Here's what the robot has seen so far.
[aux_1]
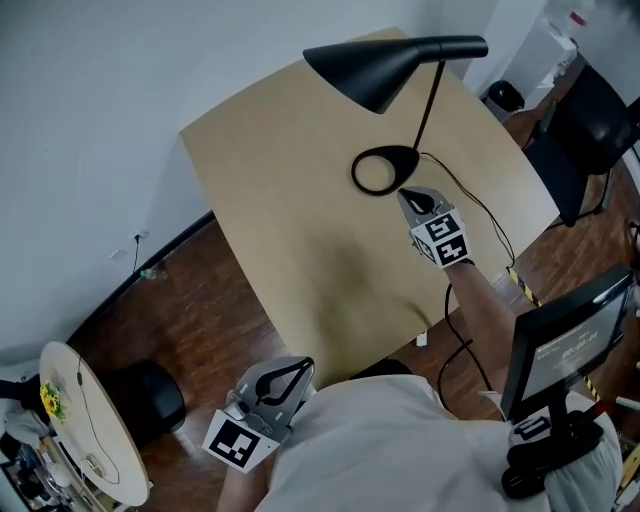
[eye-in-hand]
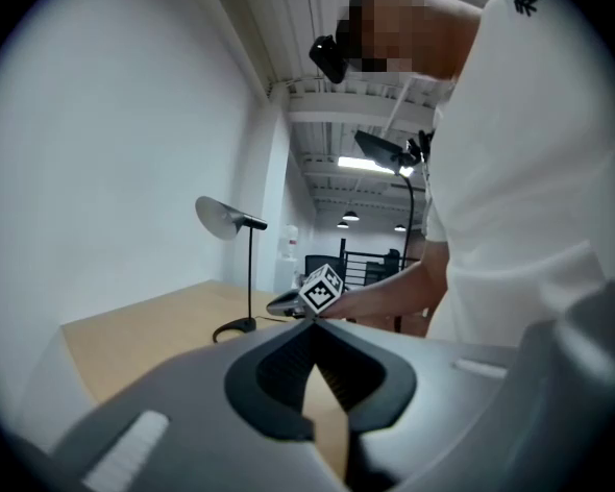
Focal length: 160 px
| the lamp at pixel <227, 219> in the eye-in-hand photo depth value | 39 cm |
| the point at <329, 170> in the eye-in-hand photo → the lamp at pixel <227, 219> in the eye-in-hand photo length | 325 cm |
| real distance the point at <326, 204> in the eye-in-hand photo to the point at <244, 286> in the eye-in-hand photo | 352 cm |
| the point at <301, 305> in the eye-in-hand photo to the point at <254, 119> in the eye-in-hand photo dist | 172 cm |
